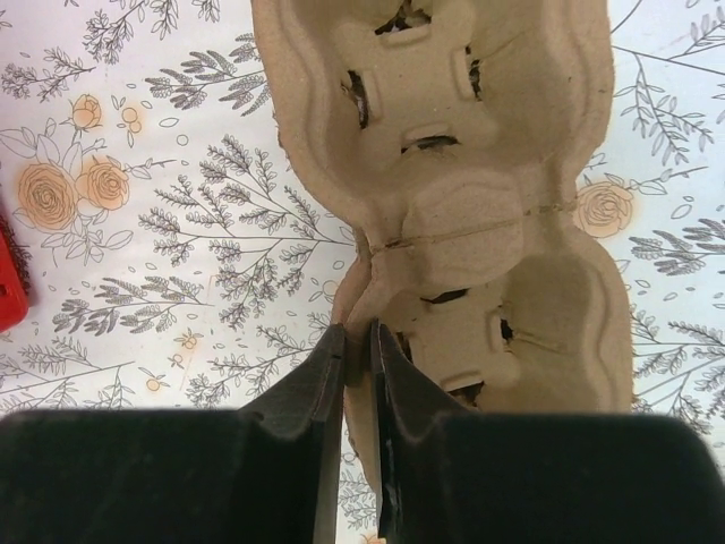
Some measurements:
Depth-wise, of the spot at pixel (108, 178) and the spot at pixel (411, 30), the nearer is the spot at pixel (411, 30).
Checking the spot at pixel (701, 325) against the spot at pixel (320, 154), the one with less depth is the spot at pixel (320, 154).
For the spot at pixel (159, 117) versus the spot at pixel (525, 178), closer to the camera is the spot at pixel (525, 178).
